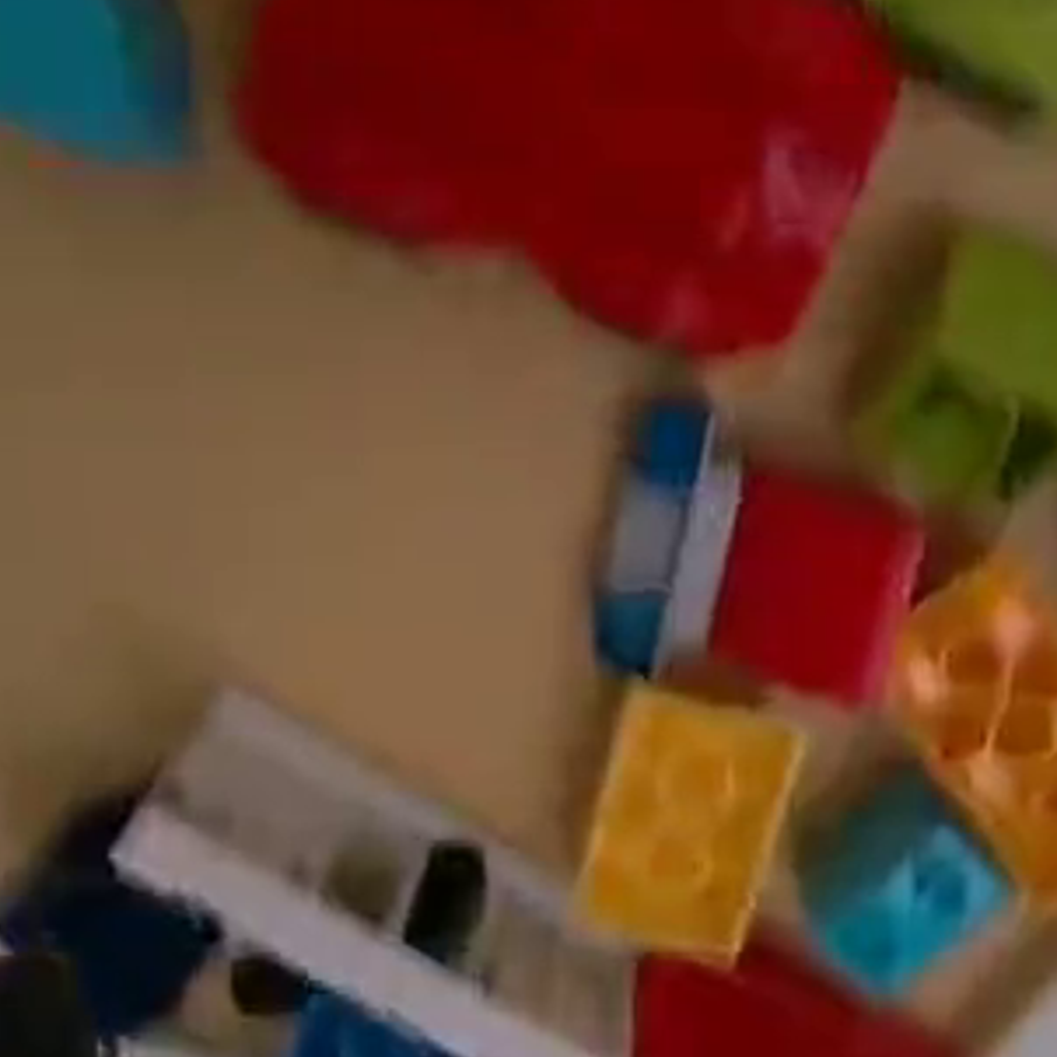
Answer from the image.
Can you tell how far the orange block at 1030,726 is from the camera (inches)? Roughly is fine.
10 inches.
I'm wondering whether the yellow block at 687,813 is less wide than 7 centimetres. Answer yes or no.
Yes.
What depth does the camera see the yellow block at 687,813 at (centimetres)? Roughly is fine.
24 centimetres.
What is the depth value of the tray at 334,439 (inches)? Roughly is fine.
10 inches.
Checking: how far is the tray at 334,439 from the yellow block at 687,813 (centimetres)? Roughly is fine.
9 centimetres.
